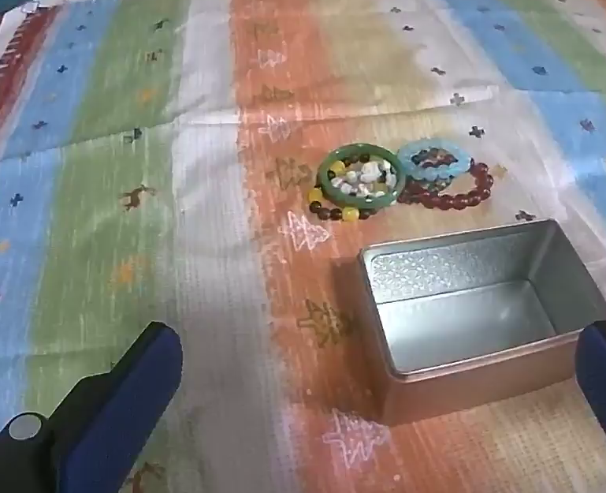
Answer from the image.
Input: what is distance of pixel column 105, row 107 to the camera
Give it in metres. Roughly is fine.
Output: In camera coordinates, pixel column 105, row 107 has a depth of 0.50 metres.
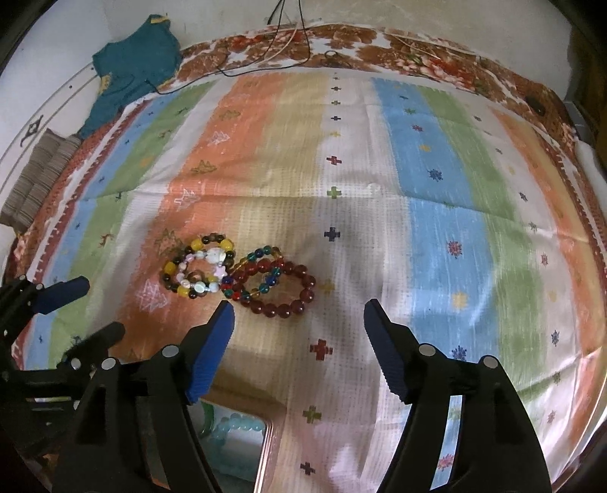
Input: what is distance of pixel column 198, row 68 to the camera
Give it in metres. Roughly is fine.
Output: In camera coordinates, pixel column 198, row 68 has a depth of 0.54 metres.
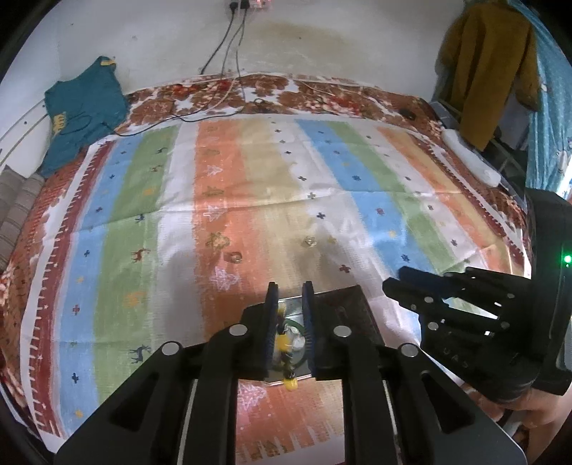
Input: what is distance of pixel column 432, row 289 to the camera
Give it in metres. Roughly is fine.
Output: In camera coordinates, pixel column 432, row 289 has a depth of 0.15 metres.
